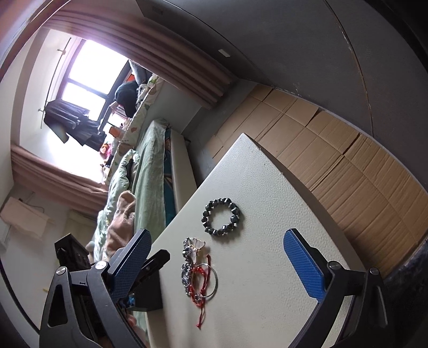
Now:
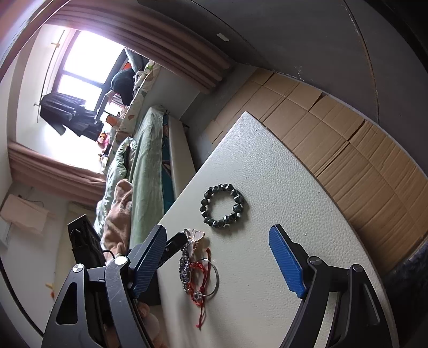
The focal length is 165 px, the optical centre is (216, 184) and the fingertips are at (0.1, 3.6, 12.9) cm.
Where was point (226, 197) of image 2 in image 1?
[224, 209]
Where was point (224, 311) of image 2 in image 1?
[223, 310]
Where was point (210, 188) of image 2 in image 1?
[211, 202]
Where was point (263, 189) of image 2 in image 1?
[256, 203]
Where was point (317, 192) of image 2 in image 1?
[300, 205]
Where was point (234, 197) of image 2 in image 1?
[232, 210]
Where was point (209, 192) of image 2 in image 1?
[210, 205]
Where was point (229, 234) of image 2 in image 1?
[227, 241]
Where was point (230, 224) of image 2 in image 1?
[227, 233]
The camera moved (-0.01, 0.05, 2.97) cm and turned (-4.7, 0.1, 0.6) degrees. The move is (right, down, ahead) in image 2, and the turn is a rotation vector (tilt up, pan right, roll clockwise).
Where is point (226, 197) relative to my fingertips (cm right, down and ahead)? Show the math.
Same point in image 1: (224, 209)
Lens distortion: small
With the camera's turn undone = (224, 209) rotated by (4.7, -0.1, -0.6) degrees = (224, 195)
Parallax in x = 224 - 226 = -2 px, too small to triangulate
Estimated depth ~ 20.1 cm
Right of the camera = (x - centre x) * depth / focal length = (226 - 216) * 20.1 / 165 = 1.2 cm
Down from the camera = (y - centre y) * depth / focal length = (197 - 184) * 20.1 / 165 = 1.6 cm
Offset = (right, down, depth) - fingertips = (1.2, 1.6, 20.1) - (0.1, 3.6, 12.9) = (1.1, -2.0, 7.2) cm
Between the fingers? no
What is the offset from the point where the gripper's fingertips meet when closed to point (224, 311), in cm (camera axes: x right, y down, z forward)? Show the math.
Same point in image 1: (223, 310)
Lens distortion: significant, but it mostly cancels in the depth
With the camera's turn undone = (223, 310) rotated by (4.7, -0.1, -0.6) degrees = (224, 290)
Parallax in y = 290 - 311 = -21 px
Pixels from centre = 290 - 184 = 106 px
Depth = (focal length * move down - pixels from centre * move ahead) / parallax = (165 * 0.05 - 106 * 2.97) / (-21) = (8.25 - 314.82) / (-21) = -306.57 / (-21) = 14.6 cm
Right of the camera ~ 0.9 cm
Down from the camera ~ 14.3 cm
Offset = (right, down, depth) - fingertips = (0.9, 14.3, 14.6) - (0.1, 3.6, 12.9) = (0.8, 10.7, 1.7) cm
Between the fingers? no
